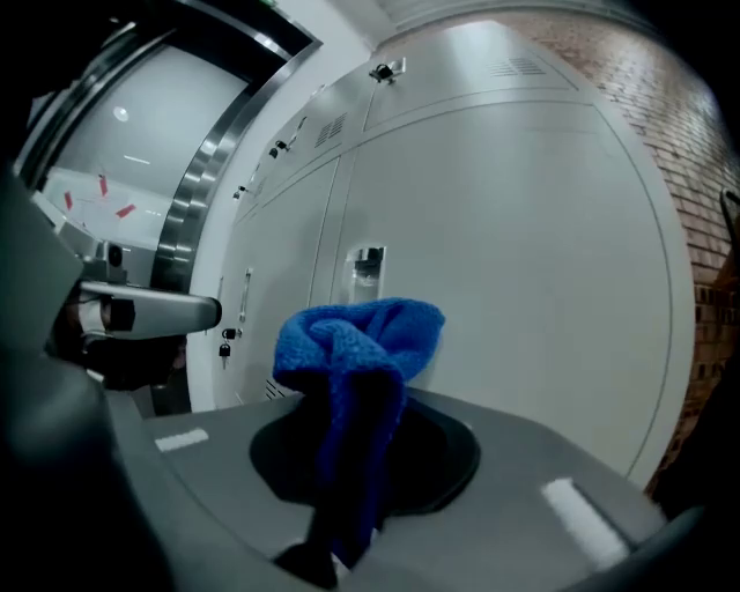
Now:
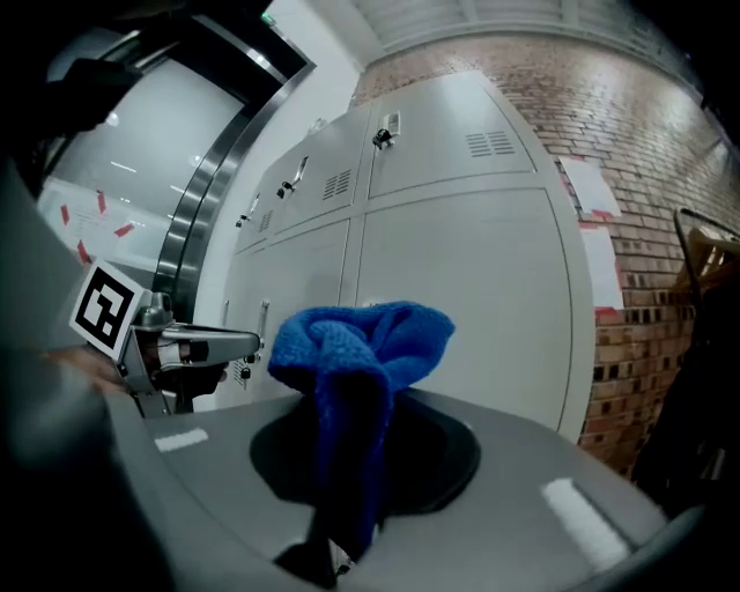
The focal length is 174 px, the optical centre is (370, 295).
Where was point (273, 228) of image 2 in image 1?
[266, 190]
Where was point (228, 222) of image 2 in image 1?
[226, 196]
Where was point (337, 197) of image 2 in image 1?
[329, 140]
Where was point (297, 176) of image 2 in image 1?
[294, 136]
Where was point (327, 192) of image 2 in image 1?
[320, 139]
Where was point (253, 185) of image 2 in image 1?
[254, 159]
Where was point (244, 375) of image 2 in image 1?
[223, 352]
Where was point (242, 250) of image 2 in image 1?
[238, 221]
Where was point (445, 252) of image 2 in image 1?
[468, 165]
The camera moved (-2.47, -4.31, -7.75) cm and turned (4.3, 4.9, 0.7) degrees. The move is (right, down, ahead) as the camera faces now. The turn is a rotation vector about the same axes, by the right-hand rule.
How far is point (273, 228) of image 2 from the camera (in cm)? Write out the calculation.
Same point in image 1: (266, 190)
Lens distortion: too large to triangulate
Estimated depth ≈ 43.6 cm
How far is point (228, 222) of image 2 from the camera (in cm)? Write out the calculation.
Same point in image 1: (226, 196)
Lens distortion: too large to triangulate
Estimated depth ≈ 58.3 cm
